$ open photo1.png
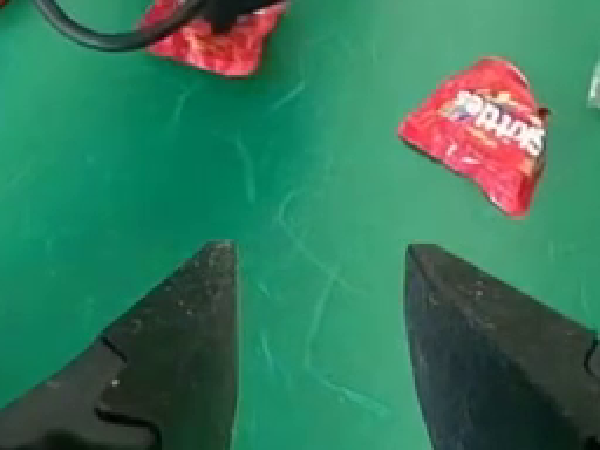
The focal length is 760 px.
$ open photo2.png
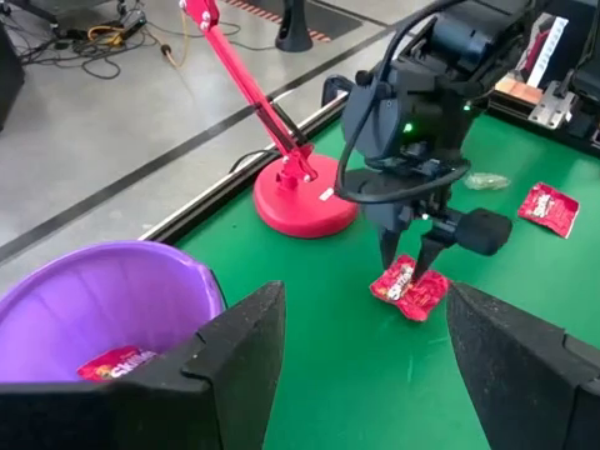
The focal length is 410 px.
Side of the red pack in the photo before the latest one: right.
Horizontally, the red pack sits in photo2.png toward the left.
